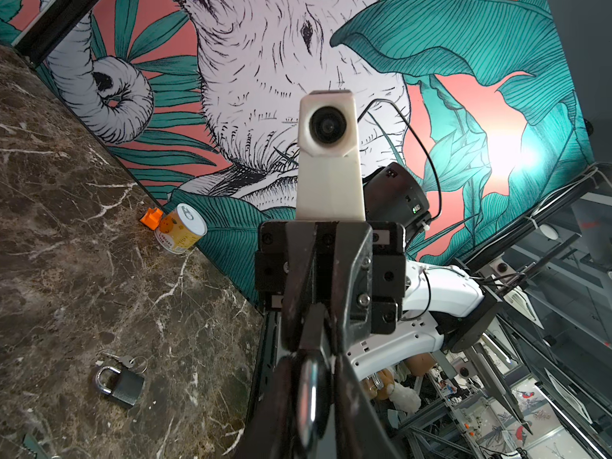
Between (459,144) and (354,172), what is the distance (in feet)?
2.03

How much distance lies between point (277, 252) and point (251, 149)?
0.50 meters

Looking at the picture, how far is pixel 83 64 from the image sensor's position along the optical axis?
0.56 meters

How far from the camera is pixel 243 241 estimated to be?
0.69 metres

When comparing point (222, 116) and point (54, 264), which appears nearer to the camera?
point (54, 264)

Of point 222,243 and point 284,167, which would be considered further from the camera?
point 222,243

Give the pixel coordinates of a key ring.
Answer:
[126,360]

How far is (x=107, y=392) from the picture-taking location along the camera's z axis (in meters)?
0.29

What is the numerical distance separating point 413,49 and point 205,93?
48.2cm

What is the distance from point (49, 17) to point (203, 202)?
0.44 m

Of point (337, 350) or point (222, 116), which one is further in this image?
point (222, 116)

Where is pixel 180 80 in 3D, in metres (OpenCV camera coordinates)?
(-0.281, -0.313, 0.575)

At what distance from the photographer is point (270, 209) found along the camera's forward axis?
2.199 ft

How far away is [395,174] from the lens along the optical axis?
244 mm

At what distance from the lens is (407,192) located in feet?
0.76

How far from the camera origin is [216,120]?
0.60 metres

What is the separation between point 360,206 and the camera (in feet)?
0.54

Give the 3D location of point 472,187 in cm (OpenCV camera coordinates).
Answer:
(44.8, -10.7, 67.9)
